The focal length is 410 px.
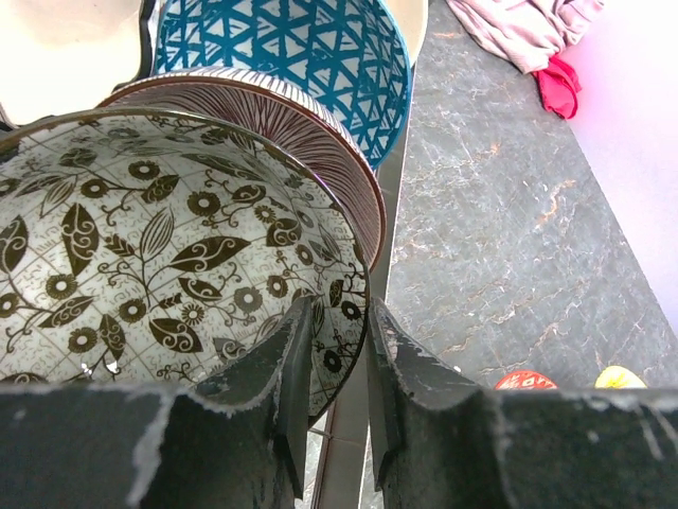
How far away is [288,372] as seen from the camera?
8.5 cm

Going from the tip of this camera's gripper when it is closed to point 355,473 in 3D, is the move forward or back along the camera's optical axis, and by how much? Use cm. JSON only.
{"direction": "forward", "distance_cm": 8.3}

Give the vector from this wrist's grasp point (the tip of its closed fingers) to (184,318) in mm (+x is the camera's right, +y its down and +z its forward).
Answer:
(-56, 4, 0)

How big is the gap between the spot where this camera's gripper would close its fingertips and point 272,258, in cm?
3.0

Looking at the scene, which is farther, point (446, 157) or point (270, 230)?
point (446, 157)

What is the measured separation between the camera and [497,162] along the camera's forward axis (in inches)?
18.82

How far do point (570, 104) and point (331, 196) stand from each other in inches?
27.66

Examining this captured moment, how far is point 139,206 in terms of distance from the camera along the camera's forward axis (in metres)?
0.135

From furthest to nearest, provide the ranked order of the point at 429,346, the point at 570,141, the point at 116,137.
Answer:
the point at 570,141 > the point at 429,346 > the point at 116,137

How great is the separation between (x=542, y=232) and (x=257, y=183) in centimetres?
42.5

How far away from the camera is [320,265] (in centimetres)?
14.3

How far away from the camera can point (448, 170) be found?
41.2 centimetres

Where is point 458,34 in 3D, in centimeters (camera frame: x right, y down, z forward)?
(15.5, -30.1, 56.2)

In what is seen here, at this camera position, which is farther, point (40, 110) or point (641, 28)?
point (641, 28)

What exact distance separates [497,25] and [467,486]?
2.281 ft

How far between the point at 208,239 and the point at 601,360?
0.448 metres

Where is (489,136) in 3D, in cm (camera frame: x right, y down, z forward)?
(17.4, -14.1, 49.4)

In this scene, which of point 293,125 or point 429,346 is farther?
point 429,346

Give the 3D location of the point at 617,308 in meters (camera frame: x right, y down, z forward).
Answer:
(0.338, 0.067, 0.509)

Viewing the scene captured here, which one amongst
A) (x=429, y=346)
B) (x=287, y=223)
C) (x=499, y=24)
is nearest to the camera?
(x=287, y=223)

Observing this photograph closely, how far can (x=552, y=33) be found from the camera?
648mm

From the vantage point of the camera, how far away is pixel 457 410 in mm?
35

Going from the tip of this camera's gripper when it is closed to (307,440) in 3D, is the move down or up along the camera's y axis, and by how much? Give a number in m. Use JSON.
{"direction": "down", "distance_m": 0.019}

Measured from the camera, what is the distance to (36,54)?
223mm

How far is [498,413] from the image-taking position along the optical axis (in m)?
0.033

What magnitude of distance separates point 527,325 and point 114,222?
358 mm

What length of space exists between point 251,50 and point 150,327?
0.451ft
